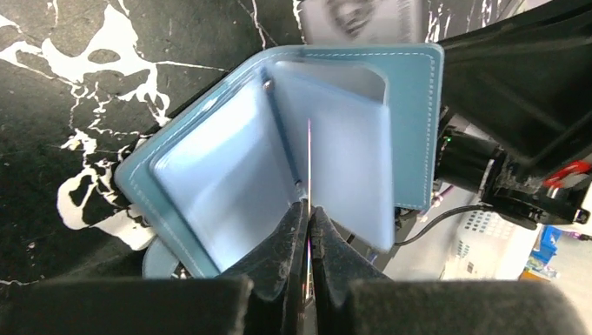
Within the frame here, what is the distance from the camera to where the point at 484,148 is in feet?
1.298

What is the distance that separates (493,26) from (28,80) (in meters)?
0.178

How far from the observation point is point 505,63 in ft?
0.522

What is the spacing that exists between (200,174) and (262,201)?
47 millimetres

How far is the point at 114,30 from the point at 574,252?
294.6cm

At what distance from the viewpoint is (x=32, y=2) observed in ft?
0.333

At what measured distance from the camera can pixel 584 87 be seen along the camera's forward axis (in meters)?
0.149

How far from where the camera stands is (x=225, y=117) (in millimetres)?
164

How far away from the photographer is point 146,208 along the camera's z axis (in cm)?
14.7

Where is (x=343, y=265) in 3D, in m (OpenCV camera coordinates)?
(0.011, 0.022, 0.084)

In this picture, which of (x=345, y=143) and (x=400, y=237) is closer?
(x=345, y=143)

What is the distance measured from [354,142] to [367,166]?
0.042 ft

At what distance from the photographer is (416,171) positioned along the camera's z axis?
194 mm

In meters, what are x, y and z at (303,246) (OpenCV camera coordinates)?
(0.002, 0.021, 0.101)

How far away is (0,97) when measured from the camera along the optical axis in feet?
0.340

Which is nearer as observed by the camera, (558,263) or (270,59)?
(270,59)

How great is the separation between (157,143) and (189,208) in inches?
1.35

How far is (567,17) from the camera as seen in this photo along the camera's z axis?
0.477 feet

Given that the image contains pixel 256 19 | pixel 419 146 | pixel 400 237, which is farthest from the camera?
pixel 400 237

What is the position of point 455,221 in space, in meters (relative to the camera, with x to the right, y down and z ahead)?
(0.313, 0.105, 0.719)

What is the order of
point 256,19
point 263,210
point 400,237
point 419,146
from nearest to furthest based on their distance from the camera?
point 256,19, point 419,146, point 263,210, point 400,237

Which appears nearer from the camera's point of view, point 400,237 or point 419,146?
point 419,146

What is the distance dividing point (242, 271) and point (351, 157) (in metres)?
0.100
